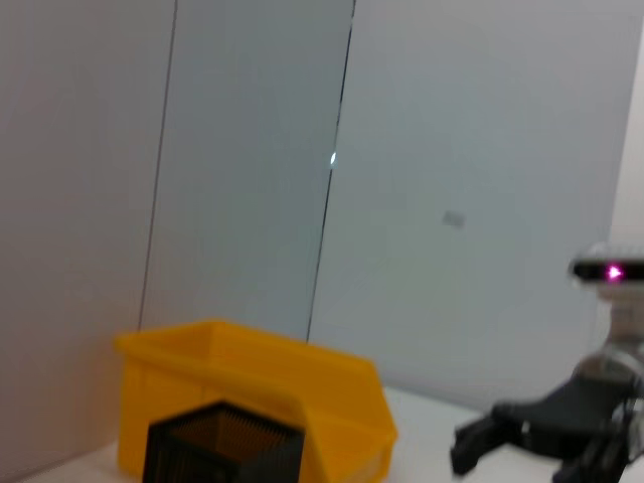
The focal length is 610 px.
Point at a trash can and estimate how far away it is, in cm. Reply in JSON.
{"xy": [251, 388], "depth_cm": 46.4}
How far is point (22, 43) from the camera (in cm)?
44.5
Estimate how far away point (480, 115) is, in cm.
88.6
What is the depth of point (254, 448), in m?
0.425
